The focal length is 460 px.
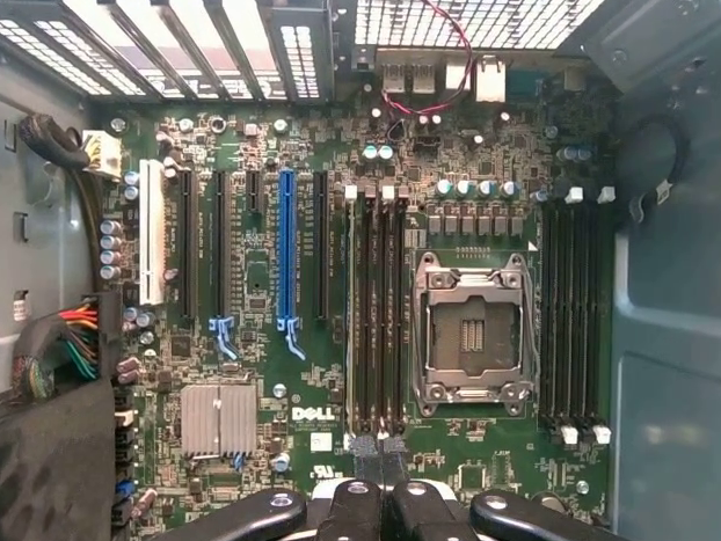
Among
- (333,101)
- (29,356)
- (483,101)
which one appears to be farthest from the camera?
(333,101)

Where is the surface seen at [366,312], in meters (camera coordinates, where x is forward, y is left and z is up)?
(0.284, -0.004, -0.026)

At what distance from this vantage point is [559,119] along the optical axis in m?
0.291

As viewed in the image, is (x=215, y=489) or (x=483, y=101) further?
(x=215, y=489)

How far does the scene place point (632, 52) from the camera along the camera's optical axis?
219mm

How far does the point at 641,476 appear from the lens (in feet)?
0.870

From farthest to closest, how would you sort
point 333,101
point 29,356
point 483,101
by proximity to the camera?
point 333,101 > point 483,101 > point 29,356

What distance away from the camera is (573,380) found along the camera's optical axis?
28.9 centimetres

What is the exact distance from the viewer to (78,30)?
0.636ft

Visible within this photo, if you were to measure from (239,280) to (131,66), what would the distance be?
13.0 cm

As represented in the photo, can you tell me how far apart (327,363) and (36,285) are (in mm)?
164

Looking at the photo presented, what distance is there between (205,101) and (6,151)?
11.0cm

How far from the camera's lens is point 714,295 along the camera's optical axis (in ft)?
0.709

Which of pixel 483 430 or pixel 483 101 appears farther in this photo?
pixel 483 430

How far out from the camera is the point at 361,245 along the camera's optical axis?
28.5 cm

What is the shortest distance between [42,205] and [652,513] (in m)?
0.375

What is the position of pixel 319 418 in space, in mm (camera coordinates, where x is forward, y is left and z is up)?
(286, 26, -93)

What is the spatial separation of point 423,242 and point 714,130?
0.507 feet

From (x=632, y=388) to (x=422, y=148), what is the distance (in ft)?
0.638

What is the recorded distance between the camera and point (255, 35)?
0.655 feet

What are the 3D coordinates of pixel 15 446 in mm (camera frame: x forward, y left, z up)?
(181, 140, -71)

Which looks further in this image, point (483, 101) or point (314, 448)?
point (314, 448)

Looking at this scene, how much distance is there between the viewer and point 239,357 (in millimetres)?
284
